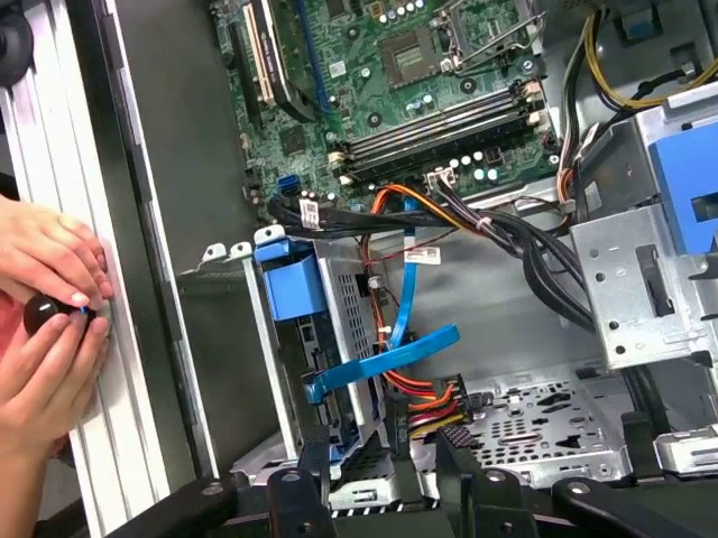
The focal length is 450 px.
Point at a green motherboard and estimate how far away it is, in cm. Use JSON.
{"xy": [379, 53], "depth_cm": 35.5}
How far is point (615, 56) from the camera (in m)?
0.314
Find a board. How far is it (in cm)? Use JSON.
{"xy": [350, 39], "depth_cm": 36.3}
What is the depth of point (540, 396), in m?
0.304
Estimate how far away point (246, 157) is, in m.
0.390
